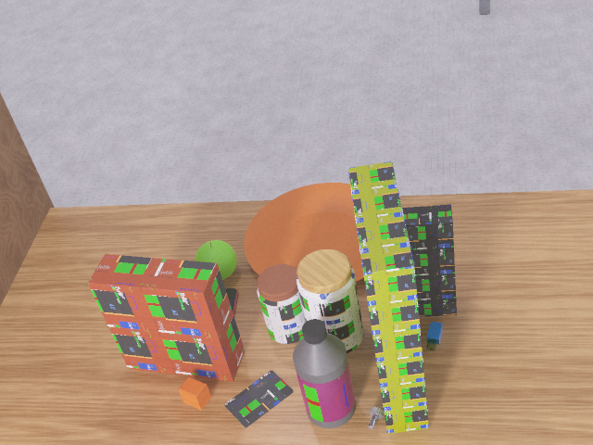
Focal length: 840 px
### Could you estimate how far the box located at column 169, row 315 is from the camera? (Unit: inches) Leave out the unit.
45

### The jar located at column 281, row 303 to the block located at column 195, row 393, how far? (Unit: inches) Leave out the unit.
7

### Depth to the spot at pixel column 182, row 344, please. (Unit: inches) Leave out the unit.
46

